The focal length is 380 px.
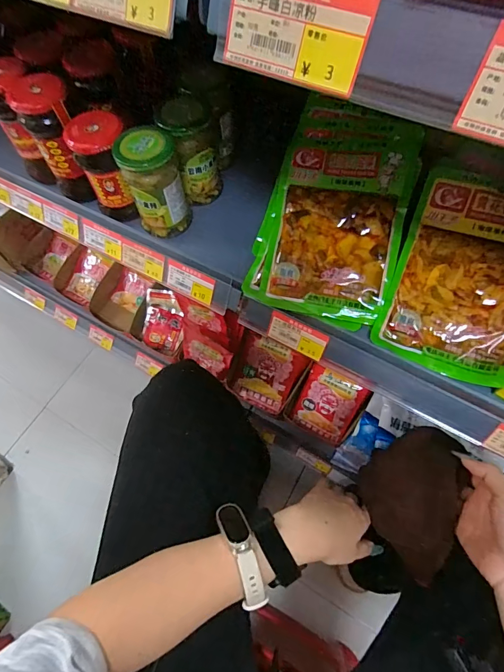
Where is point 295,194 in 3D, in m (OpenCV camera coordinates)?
(0.048, -0.157, 0.424)

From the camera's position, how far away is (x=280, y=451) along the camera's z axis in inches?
28.69

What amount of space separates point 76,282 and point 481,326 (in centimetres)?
83.9

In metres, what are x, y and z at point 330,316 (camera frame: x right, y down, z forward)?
(0.085, -0.021, 0.412)

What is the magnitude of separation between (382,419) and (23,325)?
1.310m

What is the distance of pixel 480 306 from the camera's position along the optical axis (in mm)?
371

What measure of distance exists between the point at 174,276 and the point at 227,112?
8.38 inches

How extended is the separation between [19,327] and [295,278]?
1319mm

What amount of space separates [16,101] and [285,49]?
37.8 centimetres

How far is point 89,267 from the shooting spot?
89.5 cm

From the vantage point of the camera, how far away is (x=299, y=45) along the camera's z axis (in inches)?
7.00

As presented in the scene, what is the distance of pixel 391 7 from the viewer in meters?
0.157

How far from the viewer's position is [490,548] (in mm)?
317

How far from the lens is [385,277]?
40.1 centimetres

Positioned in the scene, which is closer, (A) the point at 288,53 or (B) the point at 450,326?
(A) the point at 288,53

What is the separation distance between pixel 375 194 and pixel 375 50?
252 mm

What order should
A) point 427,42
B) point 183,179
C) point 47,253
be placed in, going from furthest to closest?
point 47,253
point 183,179
point 427,42

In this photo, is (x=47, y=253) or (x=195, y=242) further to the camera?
(x=47, y=253)

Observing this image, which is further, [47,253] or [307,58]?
[47,253]

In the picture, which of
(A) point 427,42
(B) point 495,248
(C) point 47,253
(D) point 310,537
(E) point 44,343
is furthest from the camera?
(E) point 44,343

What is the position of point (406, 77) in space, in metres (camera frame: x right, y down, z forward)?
(0.069, -0.115, 0.171)

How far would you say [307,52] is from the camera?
6.99 inches

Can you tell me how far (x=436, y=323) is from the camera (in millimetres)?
383
